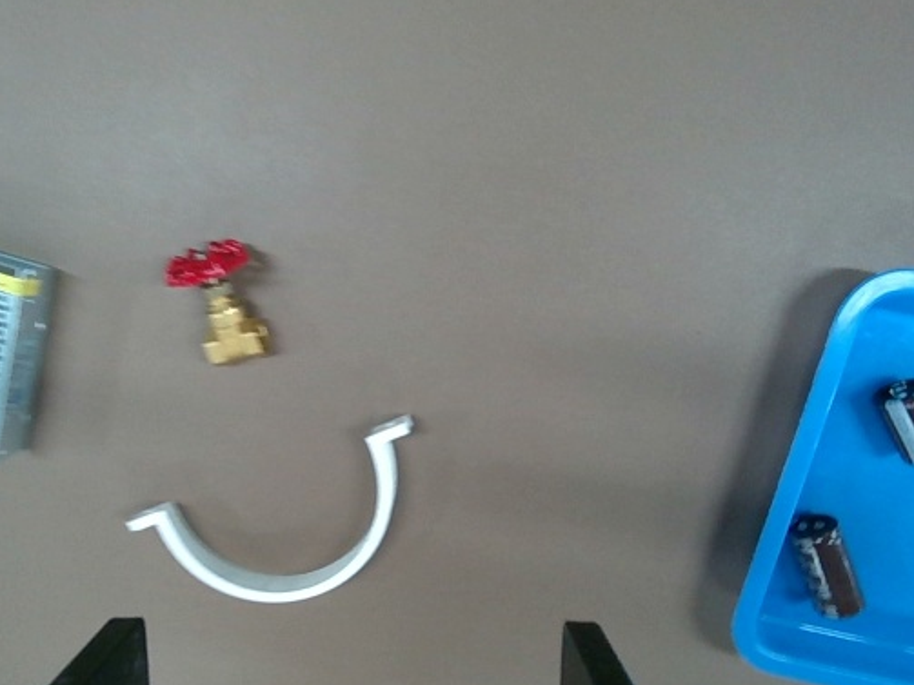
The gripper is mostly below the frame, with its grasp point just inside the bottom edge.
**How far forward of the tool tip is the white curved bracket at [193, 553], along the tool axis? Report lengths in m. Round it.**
Something like 0.30 m.

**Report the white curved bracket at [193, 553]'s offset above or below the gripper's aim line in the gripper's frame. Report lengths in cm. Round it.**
The gripper should go 7 cm down.

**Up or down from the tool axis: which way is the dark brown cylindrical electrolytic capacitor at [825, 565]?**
Go down.

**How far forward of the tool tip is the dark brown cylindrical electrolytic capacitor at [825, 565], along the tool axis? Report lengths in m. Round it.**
Something like 0.27 m.

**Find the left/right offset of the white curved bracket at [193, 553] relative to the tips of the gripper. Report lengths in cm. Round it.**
Close to 13 cm to the left.

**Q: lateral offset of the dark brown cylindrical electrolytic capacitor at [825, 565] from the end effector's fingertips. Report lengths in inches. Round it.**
Just about 11 in to the right.

